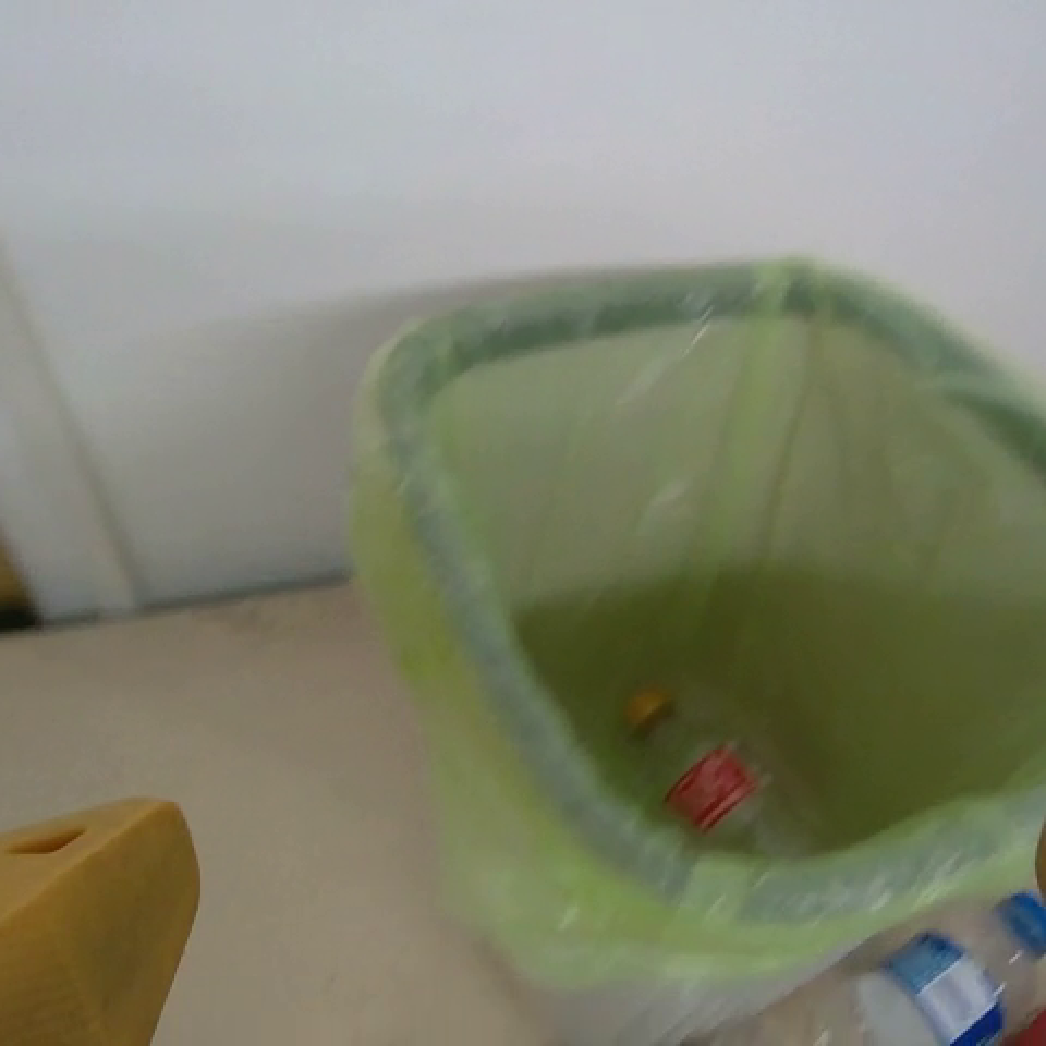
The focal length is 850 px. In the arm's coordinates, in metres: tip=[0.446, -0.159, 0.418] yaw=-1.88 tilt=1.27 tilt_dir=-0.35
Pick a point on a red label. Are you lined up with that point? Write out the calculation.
Red label: at (713, 785)
Spot straight below the gripper: below the image
Error right in the image ≈ 0.107 m
Error up in the image ≈ 0.200 m
Image right, in the arm's axes = (cos(yaw), sin(yaw)) = (cos(-1.88), sin(-1.88)) = (-0.304, -0.953)
Image up, in the arm's axes = (-sin(yaw), cos(yaw)) = (0.953, -0.304)
Move = error right · image right + error up · image up = 0.107 · (-0.304, -0.953) + 0.200 · (0.953, -0.304) = (0.158, -0.163) m
Goal = tip + move = (0.446, -0.159) + (0.158, -0.163) = (0.604, -0.322) m
Length of the move = √(0.158² + (-0.163)²) = 0.227 m
Lined up (within 0.02 m)? 0.227 ≥ 0.02, so no
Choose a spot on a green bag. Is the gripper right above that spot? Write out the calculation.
Green bag: at (744, 480)
Spot straight below the gripper: below the image
Error right in the image ≈ 0.099 m
Error up in the image ≈ 0.297 m
Image right, in the arm's axes = (cos(yaw), sin(yaw)) = (cos(-1.88), sin(-1.88)) = (-0.304, -0.953)
Image up, in the arm's axes = (-sin(yaw), cos(yaw)) = (0.953, -0.304)
Move = error right · image right + error up · image up = 0.099 · (-0.304, -0.953) + 0.297 · (0.953, -0.304) = (0.253, -0.185) m
Goal = tip + move = (0.446, -0.159) + (0.253, -0.185) = (0.699, -0.344) m
Length of the move = √(0.253² + (-0.185)²) = 0.313 m
Lined up (within 0.02 m)? 0.313 ≥ 0.02, so no
